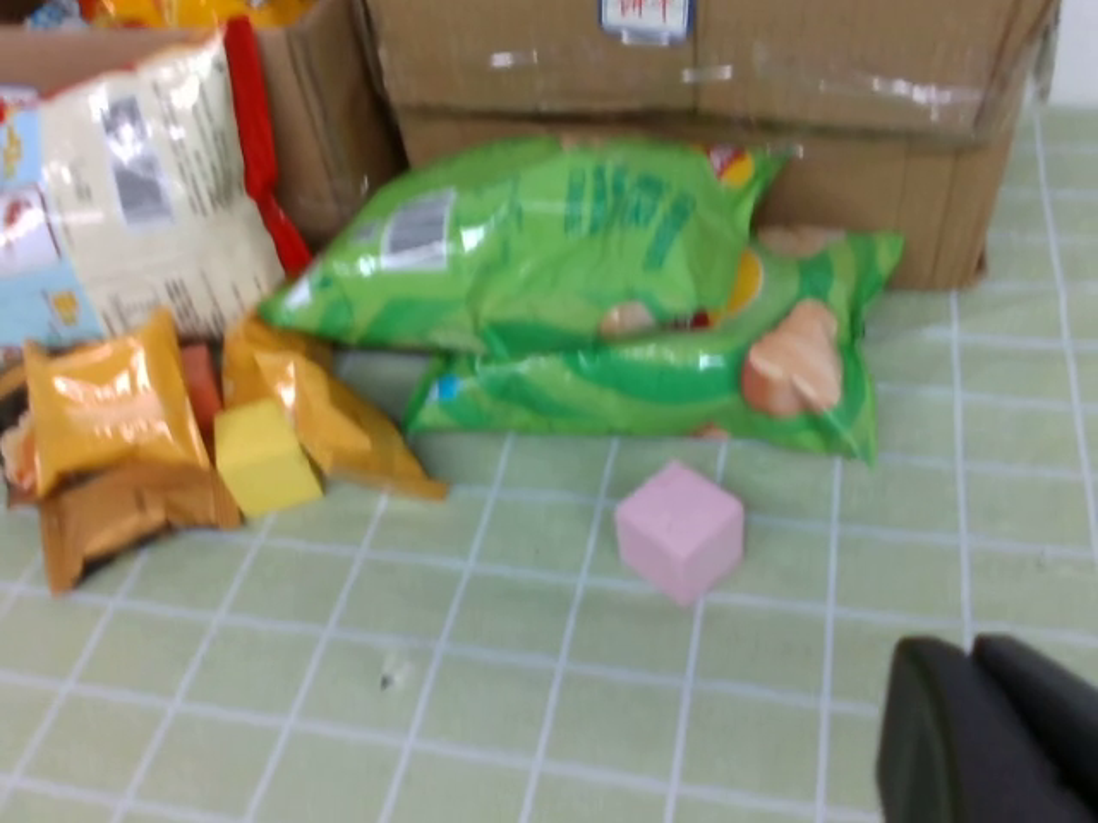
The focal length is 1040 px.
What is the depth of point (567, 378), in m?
0.432
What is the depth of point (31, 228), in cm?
43.5
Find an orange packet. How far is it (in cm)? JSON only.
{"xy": [345, 432], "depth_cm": 41.3}
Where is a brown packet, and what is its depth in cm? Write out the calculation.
Pixel: (139, 501)
Edges: (44, 547), (222, 480)
Size in the image = sqrt((222 - 44)^2 + (547 - 480)^2) = 190 px
Actual size: about 8.2 cm
Depth = focal length * actual size / size in the image = 1040 * 8.2 / 190 = 44.9 cm
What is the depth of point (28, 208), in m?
0.435
